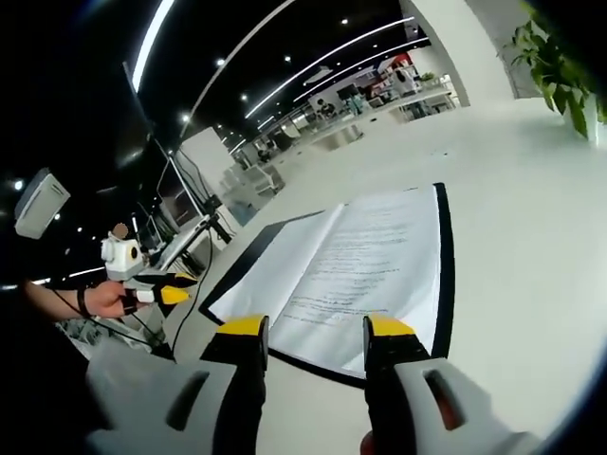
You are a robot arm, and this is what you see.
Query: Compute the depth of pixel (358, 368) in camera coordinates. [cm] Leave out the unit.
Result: 12.9
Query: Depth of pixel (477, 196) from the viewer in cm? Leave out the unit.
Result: 21.1
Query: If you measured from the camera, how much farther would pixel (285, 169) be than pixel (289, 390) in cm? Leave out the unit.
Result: 273.5
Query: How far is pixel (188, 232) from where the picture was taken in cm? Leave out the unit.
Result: 57.7
